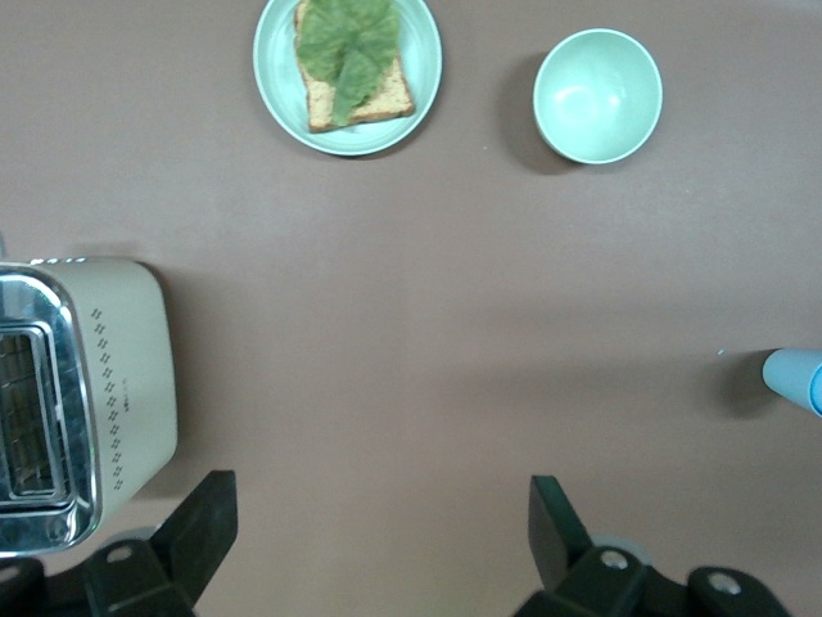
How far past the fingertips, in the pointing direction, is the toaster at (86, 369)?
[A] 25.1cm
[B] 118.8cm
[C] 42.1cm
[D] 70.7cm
[A] 25.1cm
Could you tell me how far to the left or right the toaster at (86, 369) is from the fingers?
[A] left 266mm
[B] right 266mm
[A] left 266mm
